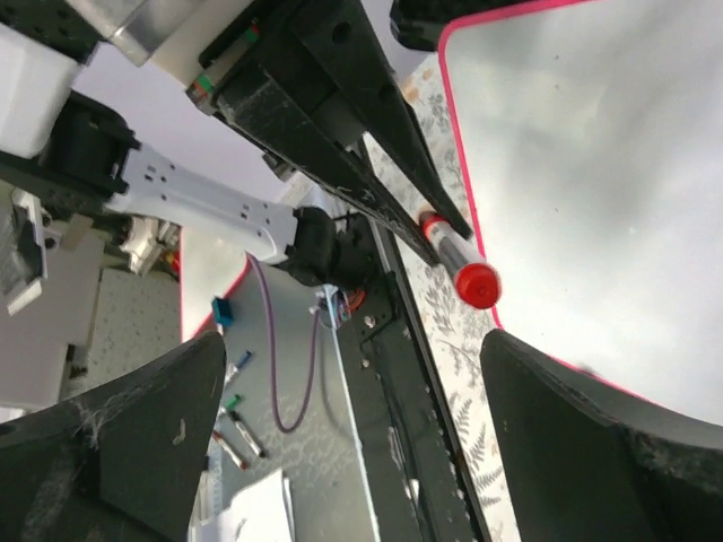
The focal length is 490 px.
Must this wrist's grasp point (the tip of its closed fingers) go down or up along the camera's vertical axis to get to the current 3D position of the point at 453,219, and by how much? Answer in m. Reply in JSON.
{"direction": "up", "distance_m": 0.043}

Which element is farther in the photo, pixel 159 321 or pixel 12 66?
pixel 159 321

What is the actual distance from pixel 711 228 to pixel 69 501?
0.980ft

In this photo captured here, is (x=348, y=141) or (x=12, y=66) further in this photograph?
(x=12, y=66)

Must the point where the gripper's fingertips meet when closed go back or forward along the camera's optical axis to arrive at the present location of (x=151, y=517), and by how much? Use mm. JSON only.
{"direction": "back", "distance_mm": 55}

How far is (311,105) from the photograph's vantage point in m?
0.193

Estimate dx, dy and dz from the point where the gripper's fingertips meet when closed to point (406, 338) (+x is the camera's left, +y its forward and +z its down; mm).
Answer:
(-56, 445, 62)

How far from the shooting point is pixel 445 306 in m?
0.564

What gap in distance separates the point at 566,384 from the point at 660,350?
0.906 ft

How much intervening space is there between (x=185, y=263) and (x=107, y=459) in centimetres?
126.2

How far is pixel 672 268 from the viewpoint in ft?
0.935

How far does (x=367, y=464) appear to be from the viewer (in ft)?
1.893

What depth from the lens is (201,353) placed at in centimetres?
12.3

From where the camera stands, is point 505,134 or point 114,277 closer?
point 505,134

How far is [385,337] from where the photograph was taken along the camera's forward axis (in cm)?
62.0

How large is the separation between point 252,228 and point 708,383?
0.433 m

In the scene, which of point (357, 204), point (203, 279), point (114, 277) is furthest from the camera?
point (114, 277)

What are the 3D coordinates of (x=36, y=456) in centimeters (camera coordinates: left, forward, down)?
(4.1, 6.1, 2.4)

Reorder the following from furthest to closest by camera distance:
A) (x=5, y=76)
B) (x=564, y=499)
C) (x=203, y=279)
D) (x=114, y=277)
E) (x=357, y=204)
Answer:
(x=114, y=277) → (x=203, y=279) → (x=5, y=76) → (x=357, y=204) → (x=564, y=499)

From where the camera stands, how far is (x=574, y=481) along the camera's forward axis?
8.5 cm

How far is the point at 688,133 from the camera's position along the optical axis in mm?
242

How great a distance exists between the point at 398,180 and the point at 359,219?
0.080 meters

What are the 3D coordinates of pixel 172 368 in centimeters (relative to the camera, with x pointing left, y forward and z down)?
(4.1, 10.6, 2.1)

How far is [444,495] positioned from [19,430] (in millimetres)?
482

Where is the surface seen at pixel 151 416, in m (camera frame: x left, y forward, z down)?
(0.041, 0.094, 0.028)

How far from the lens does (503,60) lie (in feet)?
1.014

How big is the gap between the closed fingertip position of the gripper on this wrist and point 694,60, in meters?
0.207
